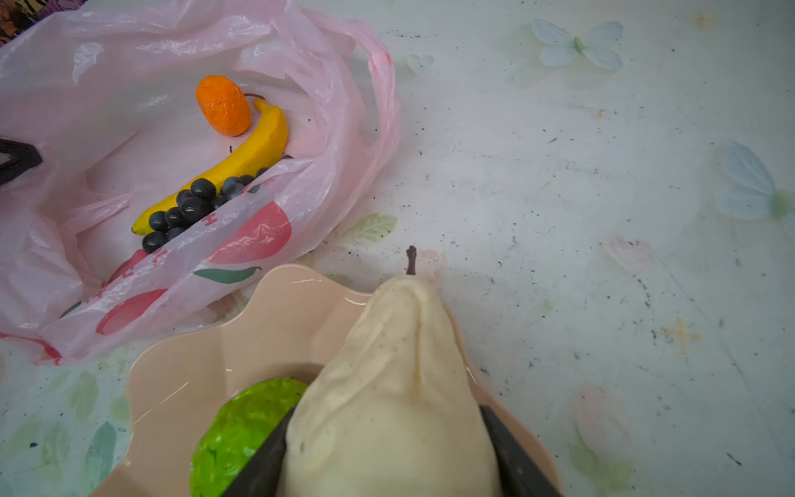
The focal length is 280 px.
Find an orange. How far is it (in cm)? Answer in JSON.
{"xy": [219, 95], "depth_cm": 28.2}
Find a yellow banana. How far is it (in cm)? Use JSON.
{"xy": [261, 150], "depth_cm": 27.6}
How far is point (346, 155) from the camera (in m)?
0.186
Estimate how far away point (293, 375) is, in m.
0.204
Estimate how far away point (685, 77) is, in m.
0.299
